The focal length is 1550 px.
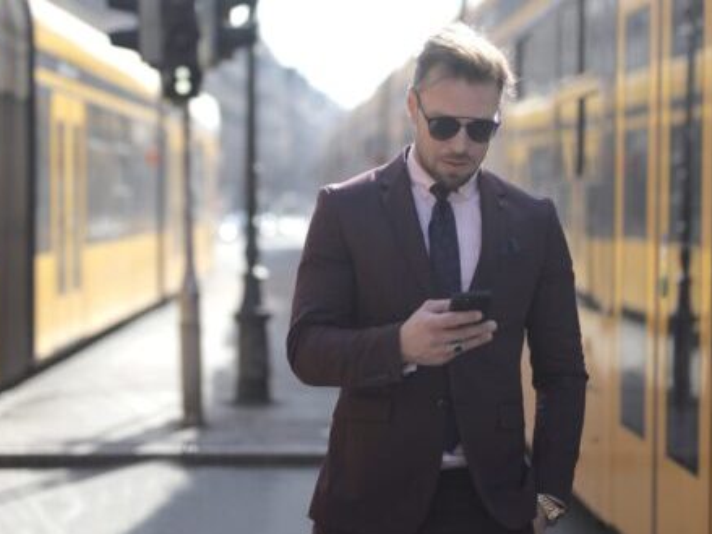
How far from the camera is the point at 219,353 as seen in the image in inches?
676

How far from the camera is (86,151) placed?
15.7 meters

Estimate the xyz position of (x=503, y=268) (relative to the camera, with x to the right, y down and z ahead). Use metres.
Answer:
(0.29, 0.00, 3.05)

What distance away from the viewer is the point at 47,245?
13.8 meters

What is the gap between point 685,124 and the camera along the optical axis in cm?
536

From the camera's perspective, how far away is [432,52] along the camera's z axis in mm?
2990

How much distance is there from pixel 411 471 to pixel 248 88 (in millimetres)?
10537

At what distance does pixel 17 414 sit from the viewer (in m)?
11.3

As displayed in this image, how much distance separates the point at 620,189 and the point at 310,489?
3.09 m

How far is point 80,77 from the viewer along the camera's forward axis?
15276 mm

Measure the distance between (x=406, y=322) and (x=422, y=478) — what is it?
0.34 metres

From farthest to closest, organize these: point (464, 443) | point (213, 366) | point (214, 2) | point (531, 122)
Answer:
point (213, 366) > point (214, 2) > point (531, 122) > point (464, 443)

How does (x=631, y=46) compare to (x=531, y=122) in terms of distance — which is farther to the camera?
(x=531, y=122)

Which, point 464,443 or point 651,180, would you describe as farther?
point 651,180

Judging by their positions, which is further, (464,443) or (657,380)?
(657,380)

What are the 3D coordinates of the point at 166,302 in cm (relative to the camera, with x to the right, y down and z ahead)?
(-295, 56, 2412)

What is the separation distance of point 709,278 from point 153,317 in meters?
17.1

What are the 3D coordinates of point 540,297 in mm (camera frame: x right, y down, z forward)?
(376, 63, 3143)

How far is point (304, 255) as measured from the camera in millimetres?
3111

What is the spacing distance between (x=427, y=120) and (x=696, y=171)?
2390 millimetres

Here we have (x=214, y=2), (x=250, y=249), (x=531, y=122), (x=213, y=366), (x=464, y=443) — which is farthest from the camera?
(x=213, y=366)

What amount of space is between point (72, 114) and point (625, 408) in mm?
9618

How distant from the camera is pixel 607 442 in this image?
663 centimetres
